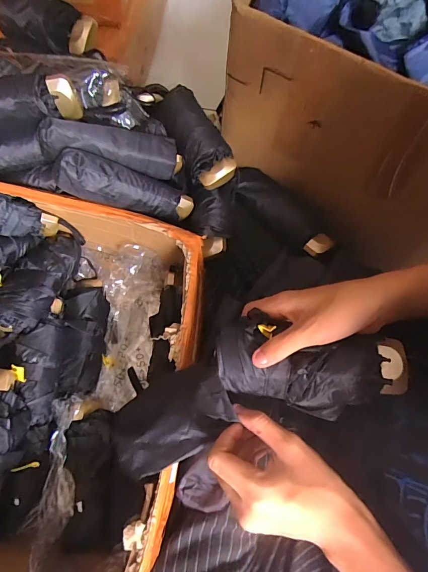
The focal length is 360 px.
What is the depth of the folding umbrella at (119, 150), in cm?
44.4
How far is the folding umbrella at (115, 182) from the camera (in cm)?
45.5
